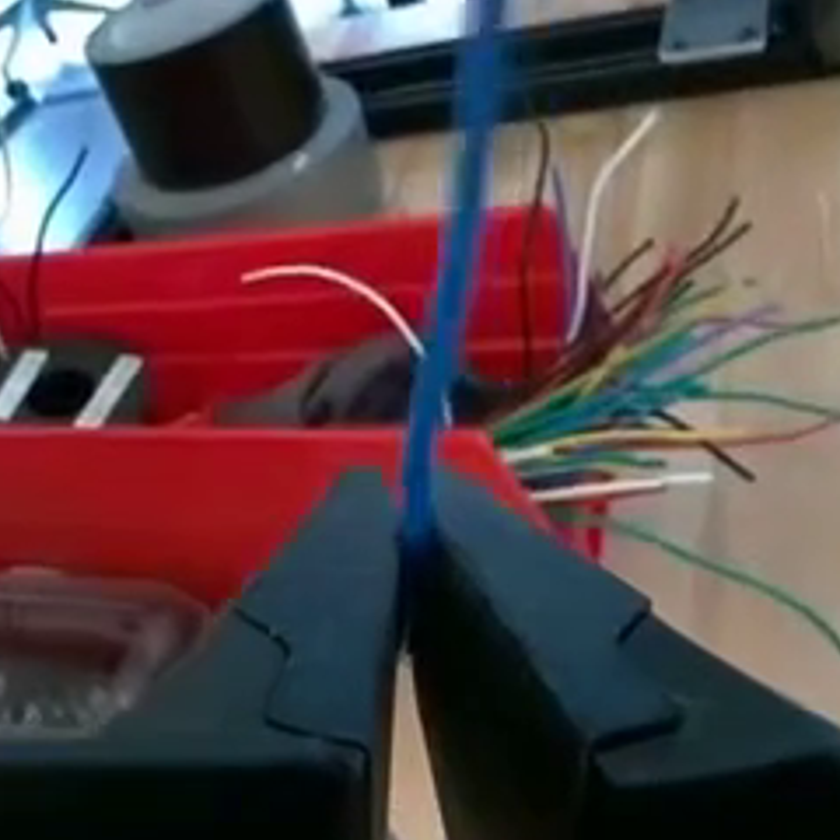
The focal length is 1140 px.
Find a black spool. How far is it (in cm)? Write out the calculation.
Location: (204, 68)
Opposite edges: (118, 115), (303, 41)
Size in pixels = √((303 - 118)² + (115 - 41)²) = 199 px
Actual size ≈ 9.7 cm
Distance from the camera = focal length · actual size / size in pixels = 1140 · 9.7 / 199 = 55.6 cm
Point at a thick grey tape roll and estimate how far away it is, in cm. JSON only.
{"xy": [320, 187], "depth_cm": 55.7}
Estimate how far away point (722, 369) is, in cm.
42.1
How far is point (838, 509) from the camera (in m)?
0.355
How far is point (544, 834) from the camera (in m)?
0.065
